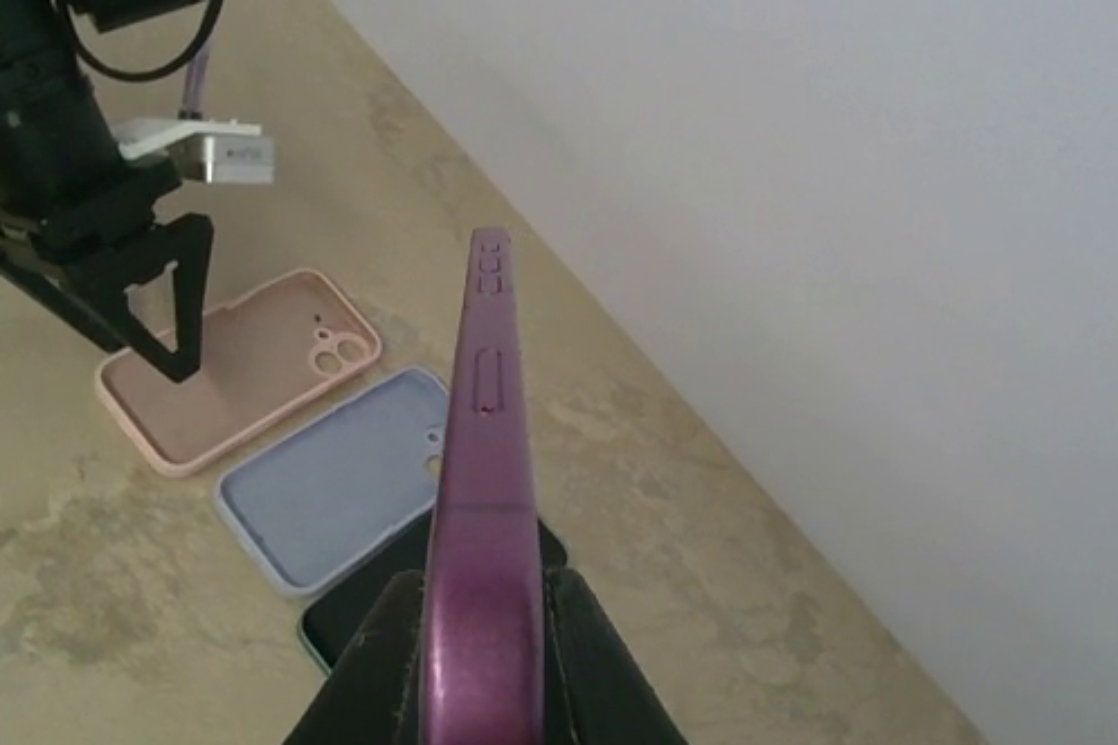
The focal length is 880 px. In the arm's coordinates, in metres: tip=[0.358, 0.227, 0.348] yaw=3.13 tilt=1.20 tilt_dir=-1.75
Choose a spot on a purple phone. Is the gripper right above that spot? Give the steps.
Purple phone: pixel (484, 633)
Going straight down, the gripper lands at: (487, 621)
Gap right in the picture ≈ -0.010 m
Gap up in the picture ≈ -0.010 m
Picture right, in the arm's axes = (cos(yaw), sin(yaw)) = (cos(3.13), sin(3.13)) = (-1.000, 0.012)
Picture up, in the arm's axes = (-sin(yaw), cos(yaw)) = (-0.012, -1.000)
Move = gap right * picture right + gap up * picture up = -0.010 * (-1.000, 0.012) + (-0.010) * (-0.012, -1.000) = (0.010, 0.010) m
Goal = tip + move = (0.358, 0.227) + (0.010, 0.010) = (0.368, 0.237) m
Distance to move = sqrt(0.010^2 + 0.010^2) = 0.014 m
Lined up (within 0.02 m)? 0.014 < 0.02, so yes
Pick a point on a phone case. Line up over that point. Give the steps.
Phone case: pixel (280, 347)
Going straight down, the gripper lands at: (487, 621)
Gap right in the picture ≈ 0.010 m (measured parallel to the ground, though from here the point appears left of the landing spot)
Gap up in the picture ≈ 0.279 m
Picture right, in the arm's axes = (cos(yaw), sin(yaw)) = (cos(3.13), sin(3.13)) = (-1.000, 0.012)
Picture up, in the arm's axes = (-sin(yaw), cos(yaw)) = (-0.012, -1.000)
Move = gap right * picture right + gap up * picture up = 0.010 * (-1.000, 0.012) + 0.279 * (-0.012, -1.000) = (-0.013, -0.279) m
Goal = tip + move = (0.358, 0.227) + (-0.013, -0.279) = (0.345, -0.052) m
Distance to move = sqrt((-0.013)^2 + (-0.279)^2) = 0.279 m
Lined up before moving (within 0.02 m)? 0.279 >= 0.02, so no
